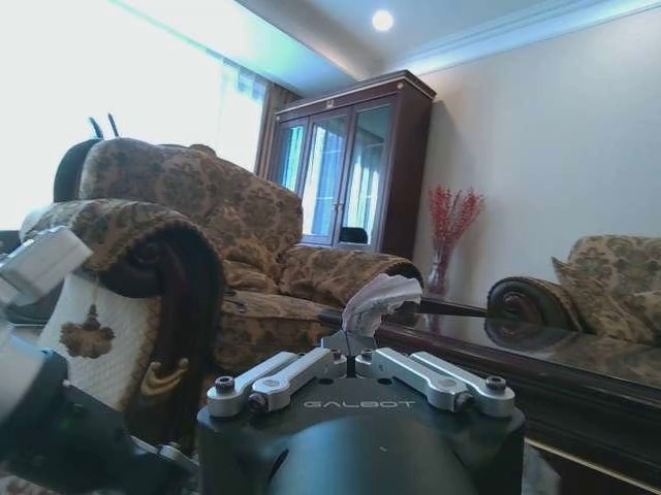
Out of pixel <168, 134> and pixel <536, 141>, the one further from the camera is pixel <168, 134>.
The direct distance between pixel <440, 163> and pixel <536, 141> works out to 0.66 meters.
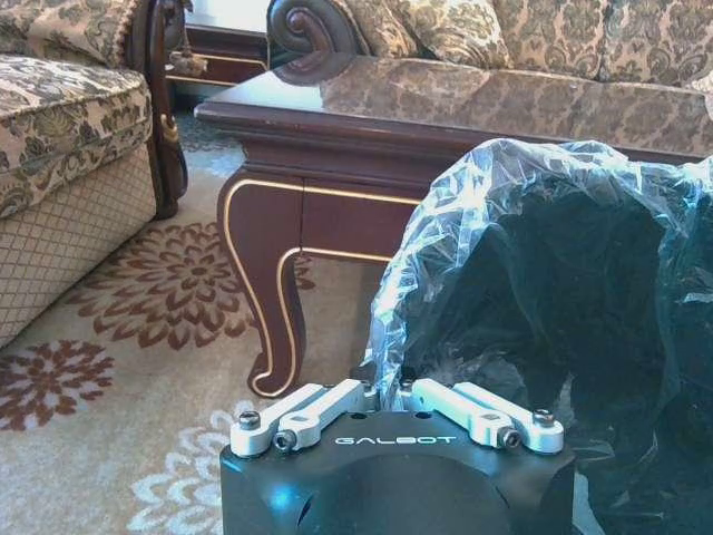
Out of pixel <447, 44> and the desk at <335, 167>, the one further from the camera is pixel <447, 44>.
The direct distance between the desk at <335, 167> and pixel <139, 410> works out to 0.56 meters.
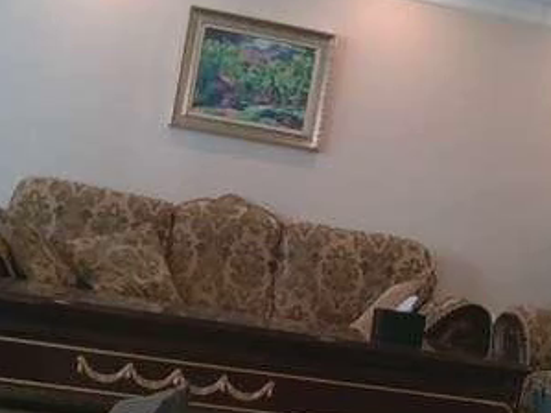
The direct distance between pixel <185, 96> and pixel <306, 220> works out to 0.87 meters.
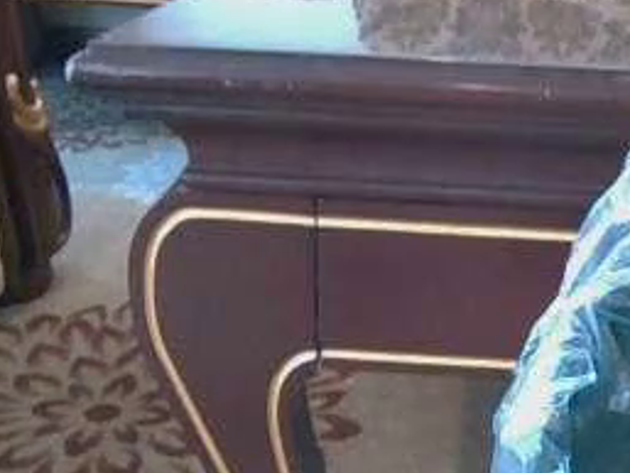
The direct distance between pixel <283, 197> and the table at <388, 118> works out to 0.09 meters.
